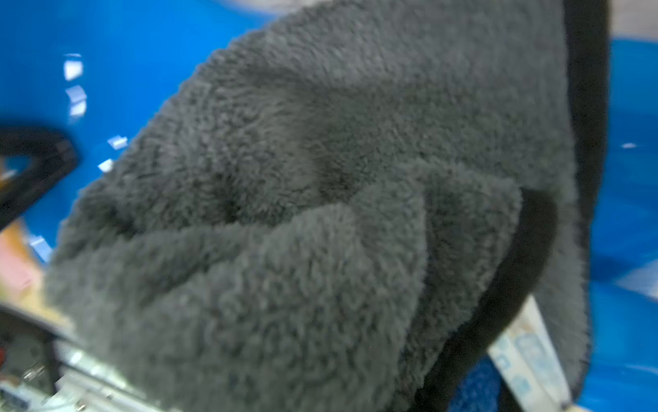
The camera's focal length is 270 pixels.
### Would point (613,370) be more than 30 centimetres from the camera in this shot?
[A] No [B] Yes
A

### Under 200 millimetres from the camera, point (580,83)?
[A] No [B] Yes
B

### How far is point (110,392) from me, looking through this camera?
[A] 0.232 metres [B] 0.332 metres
A

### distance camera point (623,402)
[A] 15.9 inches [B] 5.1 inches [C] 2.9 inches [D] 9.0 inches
B

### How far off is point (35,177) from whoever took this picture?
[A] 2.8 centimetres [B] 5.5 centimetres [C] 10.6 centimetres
C

